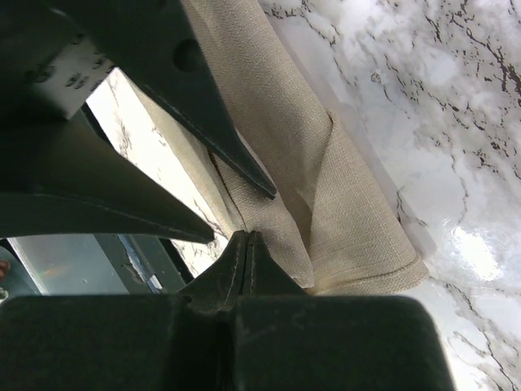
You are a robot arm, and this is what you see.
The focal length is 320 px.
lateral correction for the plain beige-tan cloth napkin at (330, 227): right
